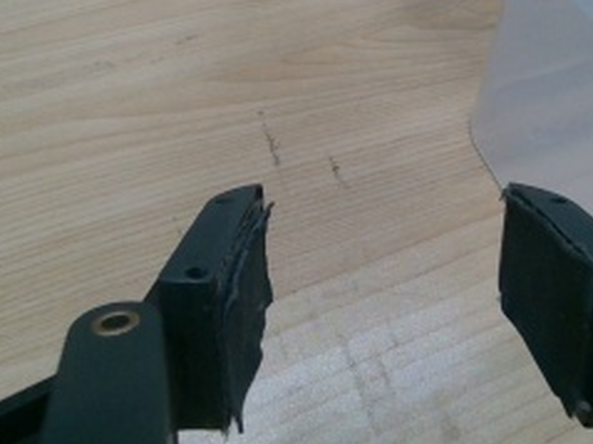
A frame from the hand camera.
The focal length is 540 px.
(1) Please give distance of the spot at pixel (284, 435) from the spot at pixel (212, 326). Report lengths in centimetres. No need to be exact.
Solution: 11 centimetres
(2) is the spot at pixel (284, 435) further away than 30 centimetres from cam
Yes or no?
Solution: no
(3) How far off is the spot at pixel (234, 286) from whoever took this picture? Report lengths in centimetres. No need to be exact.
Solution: 8 centimetres
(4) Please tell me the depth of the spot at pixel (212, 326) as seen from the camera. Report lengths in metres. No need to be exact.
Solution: 0.07 metres
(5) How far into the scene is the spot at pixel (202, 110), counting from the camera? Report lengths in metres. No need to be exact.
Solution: 0.23 metres
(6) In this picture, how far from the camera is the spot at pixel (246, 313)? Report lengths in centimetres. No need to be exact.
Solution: 9 centimetres
